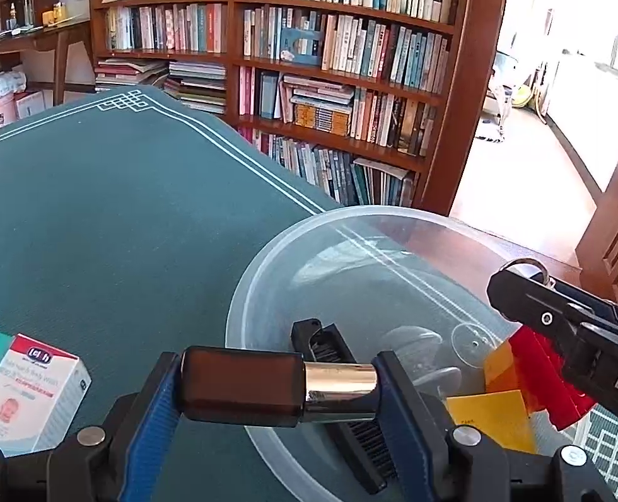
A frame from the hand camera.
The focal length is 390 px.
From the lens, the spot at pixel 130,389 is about 182 millimetres away.
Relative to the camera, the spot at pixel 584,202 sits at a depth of 2217 millimetres.
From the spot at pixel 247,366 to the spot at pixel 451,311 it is 195 millimetres.
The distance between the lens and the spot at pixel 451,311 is 260 millimetres.
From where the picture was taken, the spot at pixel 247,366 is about 106 millimetres away.
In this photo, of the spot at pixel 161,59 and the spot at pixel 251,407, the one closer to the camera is the spot at pixel 251,407.
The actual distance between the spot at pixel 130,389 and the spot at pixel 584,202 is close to 2920 millimetres.
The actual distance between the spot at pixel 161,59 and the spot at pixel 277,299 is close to 1653 millimetres.
